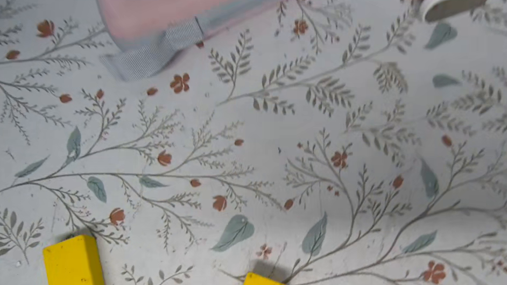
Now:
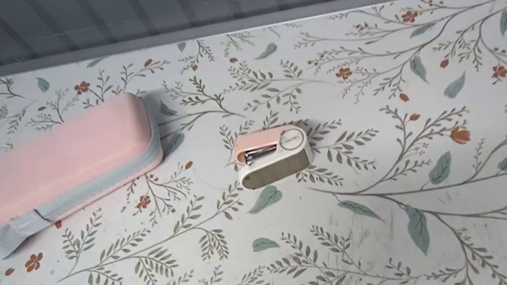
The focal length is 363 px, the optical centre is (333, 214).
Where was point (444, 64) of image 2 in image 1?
out of view
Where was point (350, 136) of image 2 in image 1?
out of view
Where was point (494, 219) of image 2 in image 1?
out of view
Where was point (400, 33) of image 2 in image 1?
out of view
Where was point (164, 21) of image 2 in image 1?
out of view
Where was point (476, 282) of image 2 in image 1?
out of view
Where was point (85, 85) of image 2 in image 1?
out of view
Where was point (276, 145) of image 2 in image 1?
out of view
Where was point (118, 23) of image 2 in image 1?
out of view
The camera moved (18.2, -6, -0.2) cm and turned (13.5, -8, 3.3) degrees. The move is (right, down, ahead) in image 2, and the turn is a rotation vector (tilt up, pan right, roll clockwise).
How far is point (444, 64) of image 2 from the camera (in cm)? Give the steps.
Same point in image 1: out of view, so can't triangulate
Estimated depth ≈ 34.0 cm
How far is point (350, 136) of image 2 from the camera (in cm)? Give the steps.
Same point in image 1: out of view, so can't triangulate
Estimated depth ≈ 32.3 cm
